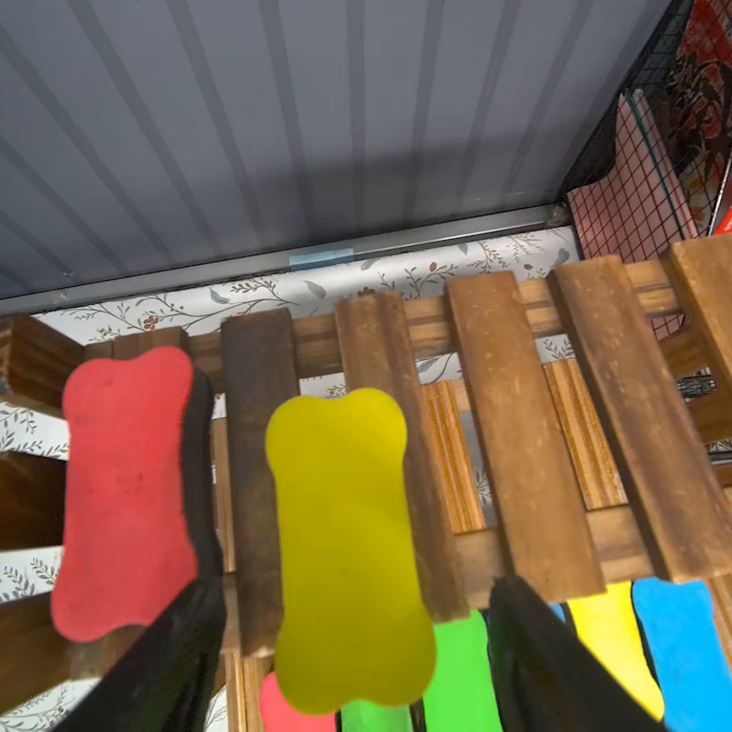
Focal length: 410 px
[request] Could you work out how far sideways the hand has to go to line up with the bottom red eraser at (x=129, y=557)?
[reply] 0.055 m to the left
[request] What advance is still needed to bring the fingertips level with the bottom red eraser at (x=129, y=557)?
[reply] 0.009 m
